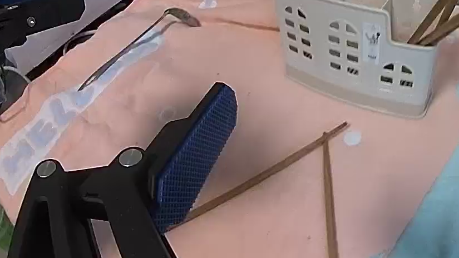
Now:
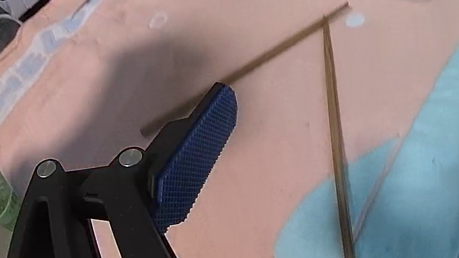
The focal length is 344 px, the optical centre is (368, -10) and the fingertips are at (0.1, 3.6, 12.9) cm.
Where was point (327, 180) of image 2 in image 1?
out of view
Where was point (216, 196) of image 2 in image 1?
out of view
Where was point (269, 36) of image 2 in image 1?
[273, 147]
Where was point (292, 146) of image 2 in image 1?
[295, 255]
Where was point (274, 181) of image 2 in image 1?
out of view
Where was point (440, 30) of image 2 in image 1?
[429, 152]
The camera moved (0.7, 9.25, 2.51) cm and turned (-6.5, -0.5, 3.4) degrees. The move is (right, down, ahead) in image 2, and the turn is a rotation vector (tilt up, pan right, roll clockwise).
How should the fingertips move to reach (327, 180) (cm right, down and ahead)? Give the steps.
In image 1: out of view, so can't triangulate
Depth ≈ 20.4 cm
Right of the camera ≈ -2.7 cm
Down from the camera ≈ 12.8 cm
From the fingertips = (right, down, depth) − fingertips = (-2.7, 12.8, 20.4) − (0.1, 3.6, 12.9) = (-2.8, 9.2, 7.5) cm
Would closing now pinch that exact spot? no
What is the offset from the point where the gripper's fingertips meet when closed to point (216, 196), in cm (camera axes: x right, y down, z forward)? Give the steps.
In image 1: out of view, so can't triangulate
Depth ≈ 18.9 cm
Right of the camera ≈ -10.5 cm
Down from the camera ≈ 14.2 cm
From the fingertips = (right, down, depth) − fingertips = (-10.5, 14.2, 18.9) − (0.1, 3.6, 12.9) = (-10.6, 10.6, 6.0) cm
Would closing now pinch that exact spot? no
